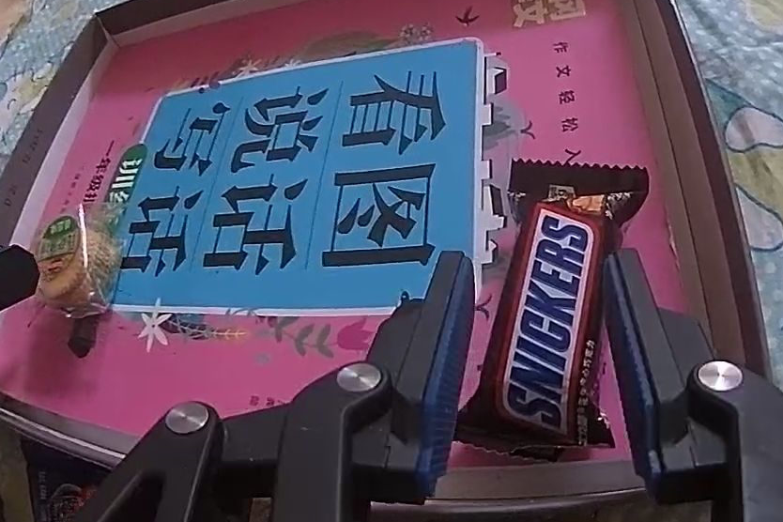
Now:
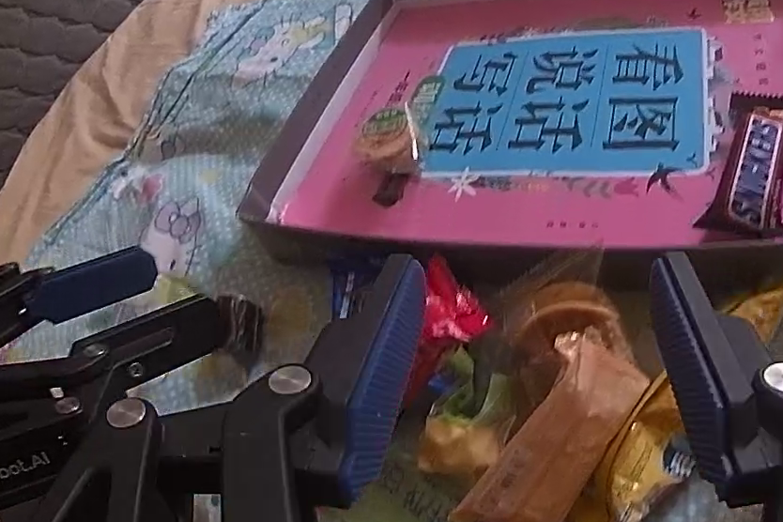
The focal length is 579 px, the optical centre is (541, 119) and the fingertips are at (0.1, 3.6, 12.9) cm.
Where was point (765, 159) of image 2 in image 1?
[564, 301]
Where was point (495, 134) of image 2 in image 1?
[190, 243]
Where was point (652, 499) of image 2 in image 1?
out of view
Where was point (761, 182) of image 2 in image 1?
[558, 349]
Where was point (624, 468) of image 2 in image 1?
out of view
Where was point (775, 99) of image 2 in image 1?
[583, 170]
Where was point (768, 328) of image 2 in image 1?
out of view
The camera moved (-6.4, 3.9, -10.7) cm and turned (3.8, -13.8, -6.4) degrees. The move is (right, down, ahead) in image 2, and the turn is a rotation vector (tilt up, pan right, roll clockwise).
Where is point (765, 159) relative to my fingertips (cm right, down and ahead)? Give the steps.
In image 1: (564, 301)
Lens distortion: small
Corrected for the turn = (564, 301) rotated by (-3.8, 13.8, 6.4) degrees = (685, 361)
Disparity in y = 361 - 159 = 202 px
Pixels from centre = 361 - 119 = 242 px
Depth = (focal length × move down - pixels from centre × move ahead) / disparity = (579 × 3.9 - 242 × (-10.7)) / 202 = (2258.1 - (-2589.4)) / 202 = 4847.5 / 202 = 24.0 cm
Right of the camera ≈ 9.8 cm
Down from the camera ≈ 1.7 cm
Offset = (right, down, depth) - fingertips = (9.8, 1.7, 24.0) - (0.1, 3.6, 12.9) = (9.7, -1.9, 11.1) cm
Is that point where the fingertips would close? no
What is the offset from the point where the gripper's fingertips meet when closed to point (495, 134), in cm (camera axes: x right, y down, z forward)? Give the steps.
In image 1: (190, 243)
Lens distortion: too large to triangulate
Depth by eye ≈ 31.4 cm
Right of the camera = (x - centre x) × depth / focal length = (495 - 541) × 31.4 / 579 = -2.5 cm
Down from the camera = (y - centre y) × depth / focal length = (134 - 119) × 31.4 / 579 = 0.8 cm
Offset = (right, down, depth) - fingertips = (-2.5, 0.8, 31.4) - (0.1, 3.6, 12.9) = (-2.6, -2.8, 18.5) cm
Is that point where the fingertips would close? no
